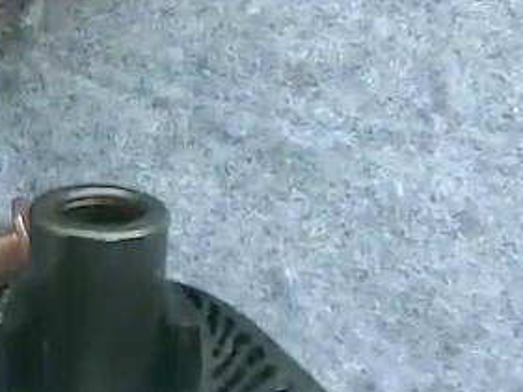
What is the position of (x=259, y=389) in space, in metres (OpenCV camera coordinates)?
(0.000, 0.023, 0.104)

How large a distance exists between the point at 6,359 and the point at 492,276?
11.7 centimetres

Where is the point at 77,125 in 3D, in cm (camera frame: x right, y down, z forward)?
(-4.3, -1.6, 19.4)

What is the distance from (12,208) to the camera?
0.617 ft

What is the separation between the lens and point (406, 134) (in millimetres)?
200

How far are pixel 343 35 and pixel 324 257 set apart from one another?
0.054 meters

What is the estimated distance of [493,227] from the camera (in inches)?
7.73

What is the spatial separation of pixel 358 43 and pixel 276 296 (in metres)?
0.064

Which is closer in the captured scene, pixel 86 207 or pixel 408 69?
pixel 86 207

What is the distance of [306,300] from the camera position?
18.9cm

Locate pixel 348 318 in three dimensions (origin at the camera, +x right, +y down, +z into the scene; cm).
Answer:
(1.9, 2.6, 18.9)

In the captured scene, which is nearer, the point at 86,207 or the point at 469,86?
the point at 86,207

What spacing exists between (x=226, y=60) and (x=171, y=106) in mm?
17

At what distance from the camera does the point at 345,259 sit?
0.192m

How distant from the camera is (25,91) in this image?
195 mm

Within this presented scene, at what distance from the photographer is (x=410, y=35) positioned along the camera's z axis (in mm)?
206

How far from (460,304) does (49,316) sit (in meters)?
0.107

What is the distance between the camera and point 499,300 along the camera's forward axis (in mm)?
193

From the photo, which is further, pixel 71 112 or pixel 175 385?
pixel 71 112

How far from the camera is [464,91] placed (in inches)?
8.01
